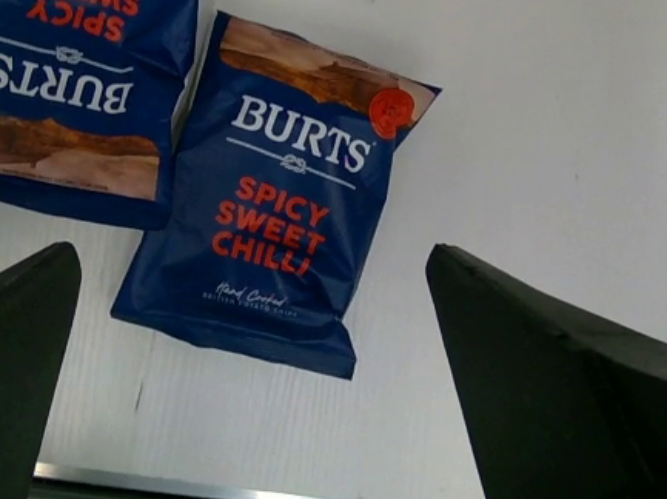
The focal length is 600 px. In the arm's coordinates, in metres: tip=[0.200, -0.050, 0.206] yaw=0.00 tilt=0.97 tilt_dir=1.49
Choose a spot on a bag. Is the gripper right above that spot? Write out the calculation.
Bag: pixel (80, 54)
Going straight down, the gripper lands at: (217, 250)
Offset right in the image ≈ -0.077 m
Offset up in the image ≈ 0.104 m
Image right, in the arm's axes = (cos(yaw), sin(yaw)) = (cos(0.00), sin(0.00)) = (1.000, 0.000)
Image up, in the arm's axes = (-sin(yaw), cos(yaw)) = (0.000, 1.000)
Move = offset right * image right + offset up * image up = -0.077 * (1.000, 0.000) + 0.104 * (0.000, 1.000) = (-0.077, 0.104) m
Goal = tip + move = (0.200, -0.050) + (-0.077, 0.104) = (0.123, 0.054) m
Length of the move = sqrt((-0.077)^2 + 0.104^2) = 0.129 m
Lined up (within 0.02 m)? 0.129 >= 0.02, so no
